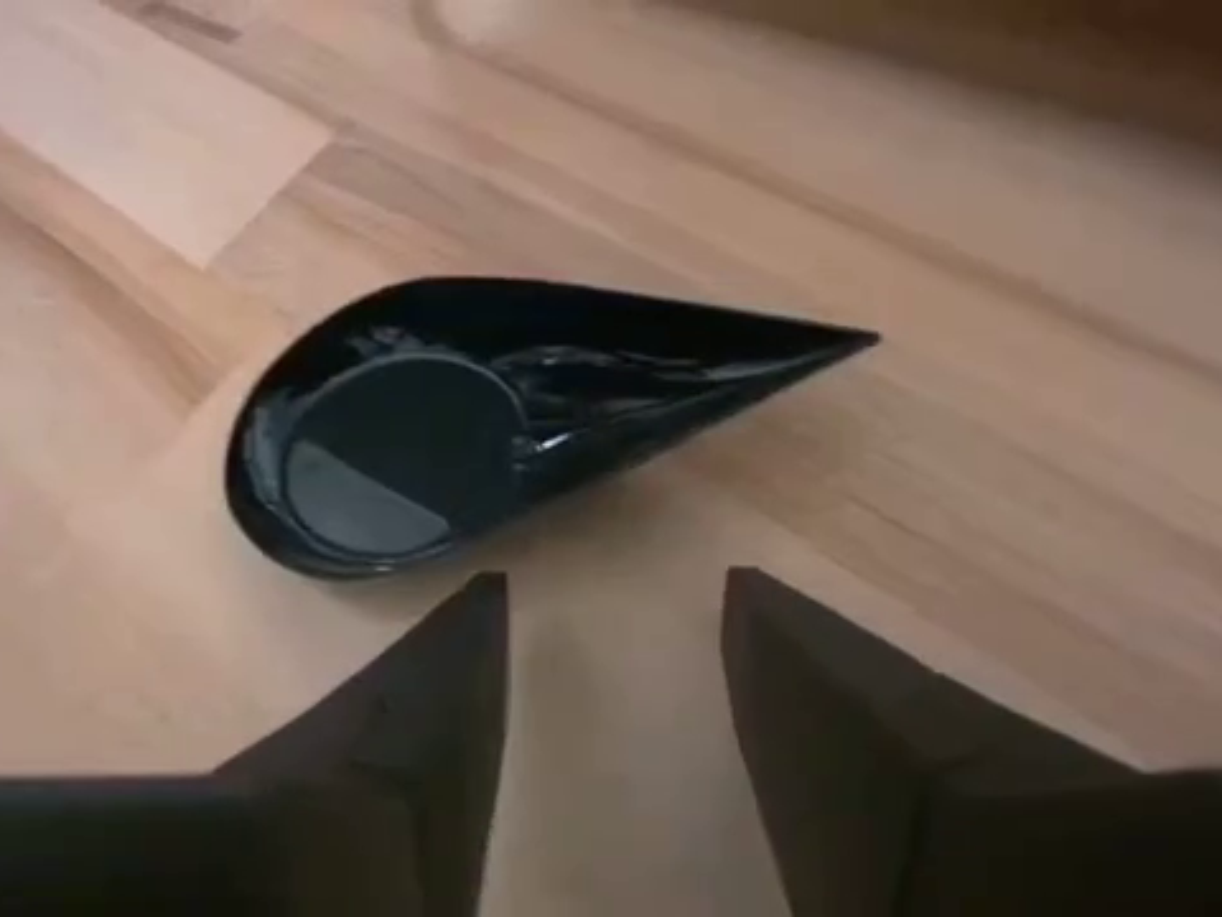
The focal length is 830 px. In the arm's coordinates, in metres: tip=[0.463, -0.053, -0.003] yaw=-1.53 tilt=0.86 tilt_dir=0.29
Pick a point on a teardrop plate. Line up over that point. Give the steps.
Teardrop plate: at (477, 426)
Where the gripper would land: (640, 625)
Error right in the picture ≈ -0.017 m
Error up in the picture ≈ 0.023 m
Picture right, in the arm's axes = (cos(yaw), sin(yaw)) = (cos(-1.53), sin(-1.53)) = (0.041, -0.999)
Picture up, in the arm's axes = (-sin(yaw), cos(yaw)) = (0.999, 0.041)
Move = error right * picture right + error up * picture up = -0.017 * (0.041, -0.999) + 0.023 * (0.999, 0.041) = (0.022, 0.018) m
Target = tip + move = (0.463, -0.053) + (0.022, 0.018) = (0.485, -0.035) m
Distance to move = sqrt(0.022^2 + 0.018^2) = 0.028 m
Lined up to begin with (within 0.02 m)? 0.028 >= 0.02, so no
